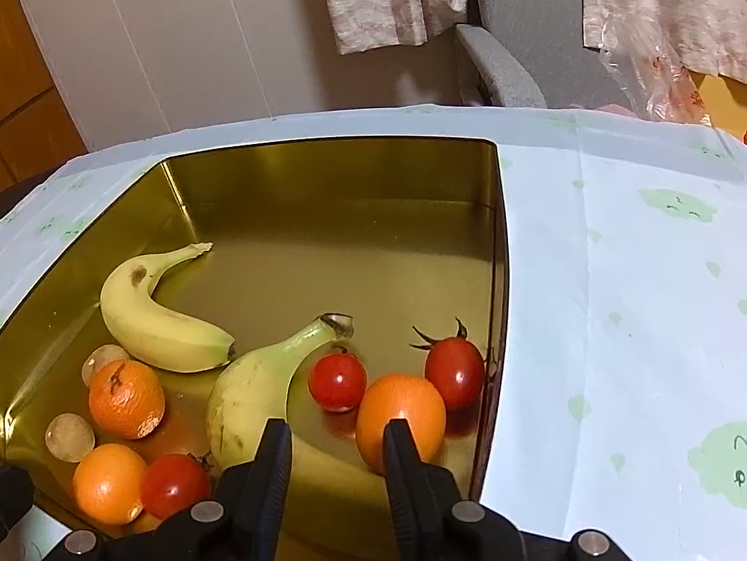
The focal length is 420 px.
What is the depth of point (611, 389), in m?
0.166
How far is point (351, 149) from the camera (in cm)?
28.3
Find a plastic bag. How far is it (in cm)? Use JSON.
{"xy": [637, 56], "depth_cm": 45.8}
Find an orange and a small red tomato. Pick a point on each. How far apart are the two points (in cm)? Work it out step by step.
Orange: at (124, 389), depth ≈ 18.0 cm
Small red tomato: at (339, 379), depth ≈ 18.1 cm
Offset in the image plane ≈ 10.1 cm
Depth offset = 18.1 - 18.0 = 0.1 cm
Straight-line distance = sqrt(offset in the image plane^2 + depth offset^2) = sqrt(10.1^2 + 0.1^2) = 10.1 cm
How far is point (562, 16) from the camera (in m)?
0.641
